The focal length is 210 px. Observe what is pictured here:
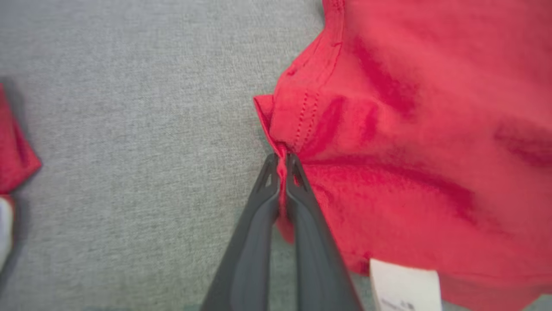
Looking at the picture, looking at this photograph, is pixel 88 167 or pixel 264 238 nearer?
pixel 264 238

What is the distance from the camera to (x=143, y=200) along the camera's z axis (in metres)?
0.106

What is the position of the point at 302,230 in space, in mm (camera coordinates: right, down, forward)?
(9, 26, 67)

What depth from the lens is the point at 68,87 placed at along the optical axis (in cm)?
12.4

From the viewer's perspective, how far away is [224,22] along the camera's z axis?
0.513 feet

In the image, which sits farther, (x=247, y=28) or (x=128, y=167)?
(x=247, y=28)

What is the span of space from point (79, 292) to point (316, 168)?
4.95 inches

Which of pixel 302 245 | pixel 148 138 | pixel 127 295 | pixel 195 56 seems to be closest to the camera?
pixel 302 245

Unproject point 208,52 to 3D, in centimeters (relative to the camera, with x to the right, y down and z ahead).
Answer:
(-4.6, -6.6, 14.4)

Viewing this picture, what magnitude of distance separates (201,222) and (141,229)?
0.094ft

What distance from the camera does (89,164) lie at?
10.9 cm

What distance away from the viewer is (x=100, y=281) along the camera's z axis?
0.303 ft

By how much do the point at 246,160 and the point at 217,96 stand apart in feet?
0.148

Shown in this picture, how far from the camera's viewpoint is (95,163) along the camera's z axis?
110mm

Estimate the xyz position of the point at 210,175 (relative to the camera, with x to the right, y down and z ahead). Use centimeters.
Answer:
(-3.5, 1.4, 11.4)

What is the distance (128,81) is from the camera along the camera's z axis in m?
0.129

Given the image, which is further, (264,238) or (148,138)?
(148,138)

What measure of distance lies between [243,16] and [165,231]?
158mm

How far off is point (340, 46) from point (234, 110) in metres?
0.085

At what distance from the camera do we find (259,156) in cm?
12.0

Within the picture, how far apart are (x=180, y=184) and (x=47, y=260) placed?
0.069 m

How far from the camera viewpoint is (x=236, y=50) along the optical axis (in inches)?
5.77

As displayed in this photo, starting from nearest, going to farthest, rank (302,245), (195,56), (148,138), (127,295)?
(302,245) → (127,295) → (148,138) → (195,56)
